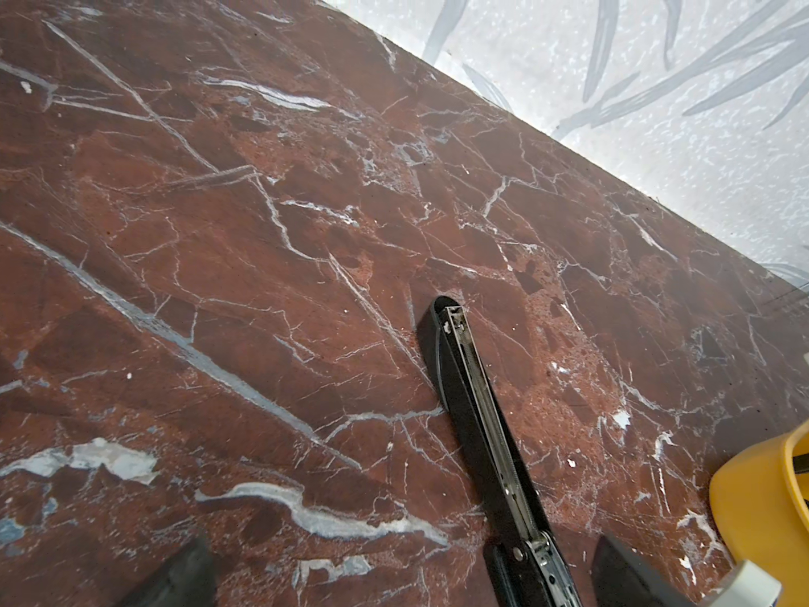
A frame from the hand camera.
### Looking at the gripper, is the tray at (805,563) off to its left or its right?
right

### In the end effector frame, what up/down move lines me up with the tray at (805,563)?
down by 144 mm

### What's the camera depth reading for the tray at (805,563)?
248 mm

